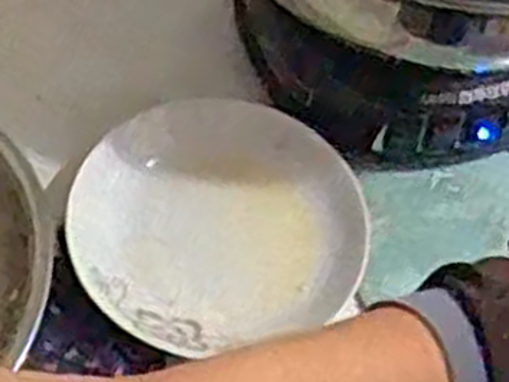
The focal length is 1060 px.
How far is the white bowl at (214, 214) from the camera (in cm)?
71.4
